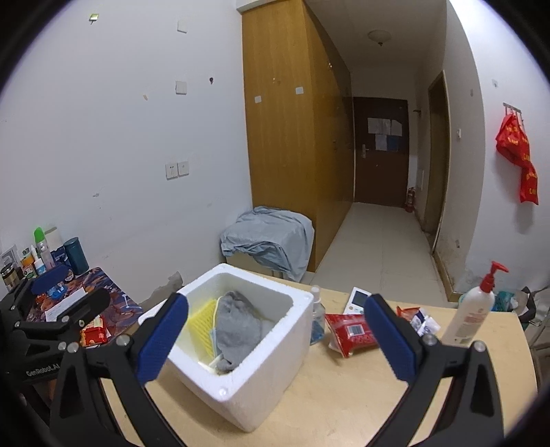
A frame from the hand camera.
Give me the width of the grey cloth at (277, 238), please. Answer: roughly 0.642 m
